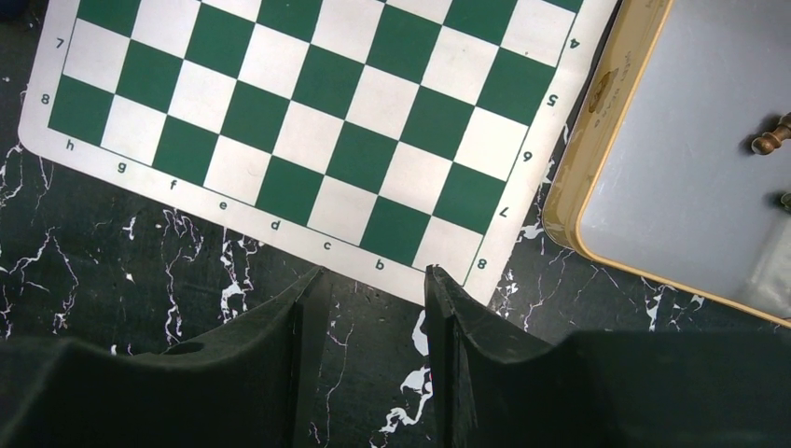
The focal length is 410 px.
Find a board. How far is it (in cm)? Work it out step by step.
Location: (341, 125)
Opposite edges: (32, 151), (550, 151)
Apparent span = 550 − 32 = 518 px
True span ≈ 34.4 cm
Distance = focal length × true span / apparent span = 410 × 34.4 / 518 = 27.2 cm
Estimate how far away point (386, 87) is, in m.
0.254
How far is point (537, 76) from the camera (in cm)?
24.9
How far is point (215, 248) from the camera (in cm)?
27.4
